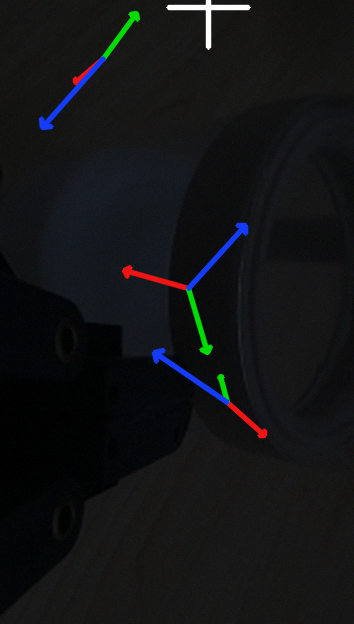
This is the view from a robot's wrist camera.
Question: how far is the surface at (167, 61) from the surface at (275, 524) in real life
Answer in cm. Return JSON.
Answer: {"result_cm": 23.8}

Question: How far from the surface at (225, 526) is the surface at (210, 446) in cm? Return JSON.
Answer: {"result_cm": 4.7}

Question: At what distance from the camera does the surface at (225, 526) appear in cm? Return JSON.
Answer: {"result_cm": 25.3}

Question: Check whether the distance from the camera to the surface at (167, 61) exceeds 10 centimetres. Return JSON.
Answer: {"result": true}

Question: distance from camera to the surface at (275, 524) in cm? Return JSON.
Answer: {"result_cm": 28.9}

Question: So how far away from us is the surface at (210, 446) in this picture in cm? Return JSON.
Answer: {"result_cm": 23.9}

